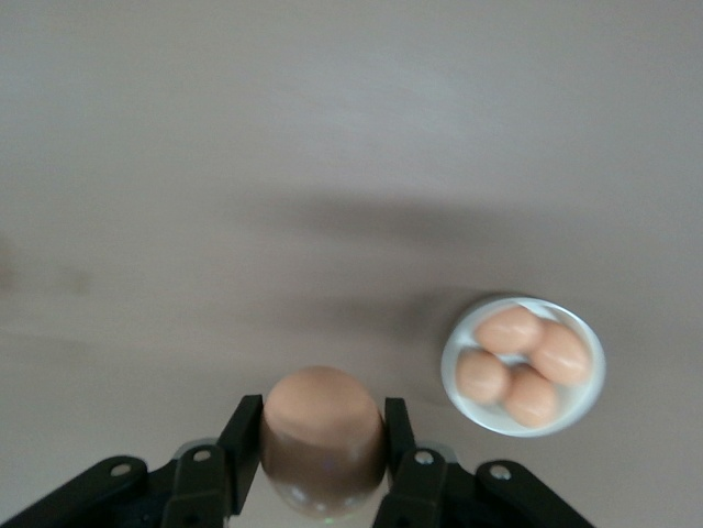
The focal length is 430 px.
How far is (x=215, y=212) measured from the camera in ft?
1.237

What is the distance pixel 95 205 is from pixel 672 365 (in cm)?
53.9

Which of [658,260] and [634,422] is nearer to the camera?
[658,260]

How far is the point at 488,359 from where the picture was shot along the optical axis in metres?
0.347

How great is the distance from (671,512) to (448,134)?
0.419m

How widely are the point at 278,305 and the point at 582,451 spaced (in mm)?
321

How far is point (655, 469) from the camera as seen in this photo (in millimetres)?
399

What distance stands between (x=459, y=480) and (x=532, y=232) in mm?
284

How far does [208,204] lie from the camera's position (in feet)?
1.233

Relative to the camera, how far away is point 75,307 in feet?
1.364

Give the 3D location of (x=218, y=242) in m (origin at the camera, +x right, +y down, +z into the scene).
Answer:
(-0.123, -0.021, 0.384)

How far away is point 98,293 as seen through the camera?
40.9 centimetres

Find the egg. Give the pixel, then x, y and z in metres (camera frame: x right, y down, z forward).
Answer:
[323,436], at (-0.010, 0.053, 0.132)

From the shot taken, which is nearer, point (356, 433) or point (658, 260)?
point (356, 433)

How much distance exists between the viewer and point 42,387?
1.457 feet

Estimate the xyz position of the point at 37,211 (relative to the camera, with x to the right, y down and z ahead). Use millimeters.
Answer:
(-296, -51, 394)

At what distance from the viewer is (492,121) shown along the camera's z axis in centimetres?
33.6

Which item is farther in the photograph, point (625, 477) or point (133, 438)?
point (133, 438)
